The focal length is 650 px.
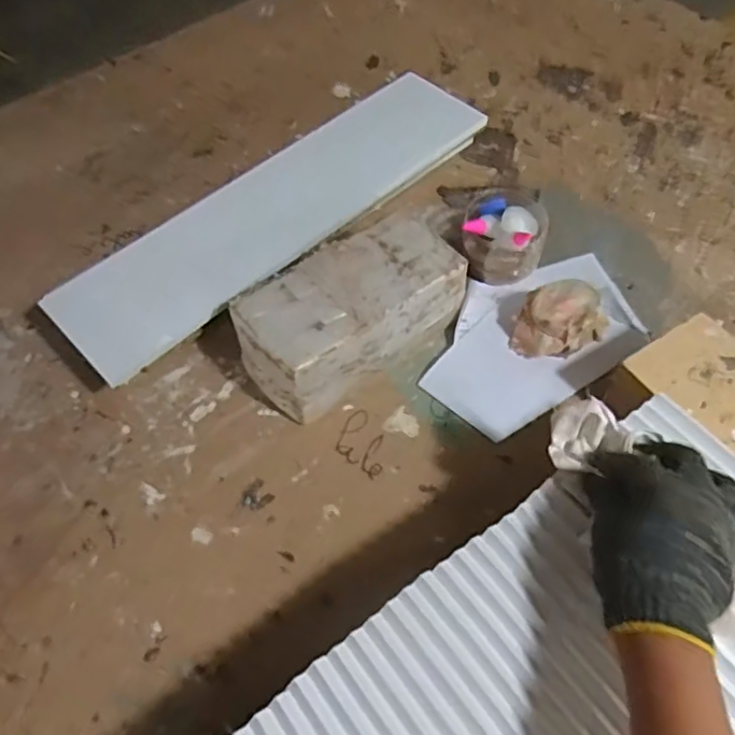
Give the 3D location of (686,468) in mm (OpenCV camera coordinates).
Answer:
(217, 69, 447)

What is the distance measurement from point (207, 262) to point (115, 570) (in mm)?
364

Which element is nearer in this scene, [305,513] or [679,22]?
[305,513]

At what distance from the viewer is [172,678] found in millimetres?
530

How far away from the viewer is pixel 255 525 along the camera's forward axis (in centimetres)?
60.1

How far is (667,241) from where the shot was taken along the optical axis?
76.9cm

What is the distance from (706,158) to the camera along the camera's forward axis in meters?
0.830

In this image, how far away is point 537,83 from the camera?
92.8cm

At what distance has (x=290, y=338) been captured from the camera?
1.972 feet

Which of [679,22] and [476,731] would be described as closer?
[476,731]

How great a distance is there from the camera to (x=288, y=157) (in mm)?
784

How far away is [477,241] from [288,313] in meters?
0.246

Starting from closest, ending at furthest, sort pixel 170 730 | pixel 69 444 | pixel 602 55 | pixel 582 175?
pixel 170 730 → pixel 69 444 → pixel 582 175 → pixel 602 55

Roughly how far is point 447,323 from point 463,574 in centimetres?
30.8

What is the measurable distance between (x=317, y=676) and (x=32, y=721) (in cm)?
25.1

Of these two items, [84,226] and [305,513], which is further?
[84,226]

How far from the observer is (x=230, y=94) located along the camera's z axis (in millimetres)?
942

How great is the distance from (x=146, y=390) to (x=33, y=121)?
479mm

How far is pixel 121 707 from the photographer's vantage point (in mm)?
522

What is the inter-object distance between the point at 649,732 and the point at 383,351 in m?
0.387

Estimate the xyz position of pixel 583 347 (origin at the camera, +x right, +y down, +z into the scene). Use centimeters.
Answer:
(22.7, -2.1, 68.7)

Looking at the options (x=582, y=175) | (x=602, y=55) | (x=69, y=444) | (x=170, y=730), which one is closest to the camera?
(x=170, y=730)

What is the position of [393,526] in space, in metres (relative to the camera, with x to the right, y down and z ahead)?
(0.024, 0.146, 0.602)
